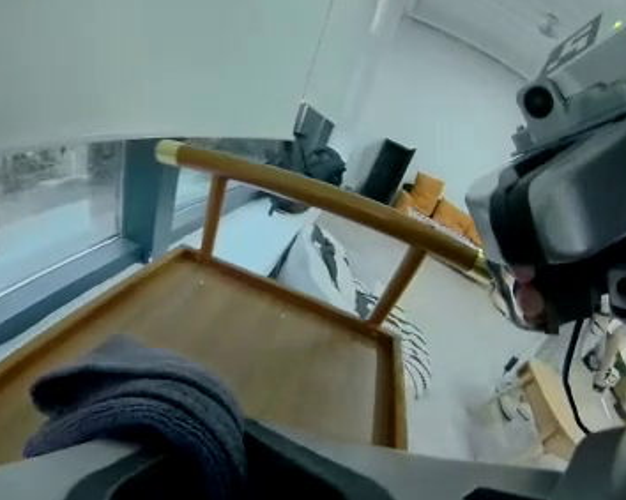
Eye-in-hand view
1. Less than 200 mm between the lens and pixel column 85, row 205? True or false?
False
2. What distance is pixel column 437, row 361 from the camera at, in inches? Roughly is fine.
Approx. 64 in
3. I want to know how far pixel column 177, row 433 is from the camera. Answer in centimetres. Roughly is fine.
Approx. 6 cm
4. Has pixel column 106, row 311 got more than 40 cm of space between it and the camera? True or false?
False
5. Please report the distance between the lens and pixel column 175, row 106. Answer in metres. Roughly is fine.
Approx. 0.43 m
